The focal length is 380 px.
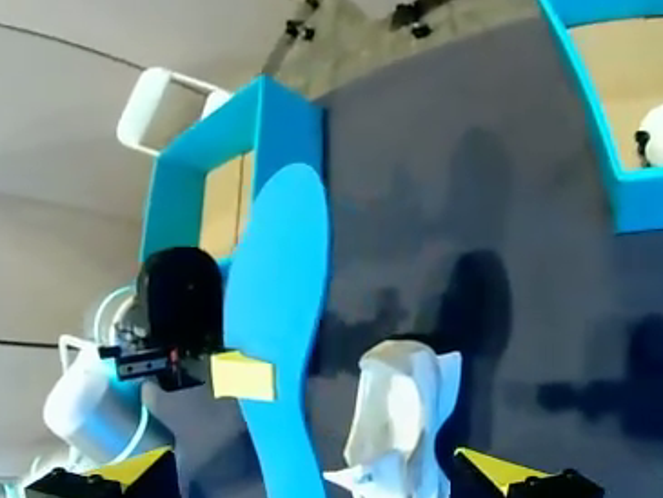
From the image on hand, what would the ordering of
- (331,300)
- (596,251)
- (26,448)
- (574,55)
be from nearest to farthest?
(574,55)
(596,251)
(331,300)
(26,448)

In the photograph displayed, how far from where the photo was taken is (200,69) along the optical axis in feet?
6.277

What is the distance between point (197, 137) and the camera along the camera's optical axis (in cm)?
70.4

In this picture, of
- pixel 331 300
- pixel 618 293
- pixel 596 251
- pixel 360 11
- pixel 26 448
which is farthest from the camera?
pixel 360 11

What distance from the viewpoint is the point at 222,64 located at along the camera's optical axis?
6.512 feet

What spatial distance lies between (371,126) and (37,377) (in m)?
1.622

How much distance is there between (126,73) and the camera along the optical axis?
1.650m

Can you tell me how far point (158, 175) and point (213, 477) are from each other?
0.653 meters

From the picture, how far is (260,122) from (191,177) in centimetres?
37.7

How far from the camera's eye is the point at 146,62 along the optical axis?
1.695 metres

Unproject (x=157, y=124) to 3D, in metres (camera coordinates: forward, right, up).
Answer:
(1.822, -0.906, 0.697)

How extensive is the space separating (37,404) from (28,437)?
21.0 centimetres

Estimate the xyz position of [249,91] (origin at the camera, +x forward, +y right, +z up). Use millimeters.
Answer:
(580, -128, 261)

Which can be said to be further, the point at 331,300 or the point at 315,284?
the point at 331,300

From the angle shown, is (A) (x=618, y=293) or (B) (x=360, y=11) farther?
(B) (x=360, y=11)

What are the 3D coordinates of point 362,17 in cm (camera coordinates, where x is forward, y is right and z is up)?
(183.5, 17.8, 129.3)

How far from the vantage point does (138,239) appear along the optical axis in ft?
6.072

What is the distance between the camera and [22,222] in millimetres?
1354

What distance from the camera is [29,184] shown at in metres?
1.412

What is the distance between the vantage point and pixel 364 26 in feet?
5.940

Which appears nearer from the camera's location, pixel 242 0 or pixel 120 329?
pixel 120 329

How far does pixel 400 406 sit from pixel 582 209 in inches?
12.07

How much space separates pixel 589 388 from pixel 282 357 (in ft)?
1.056
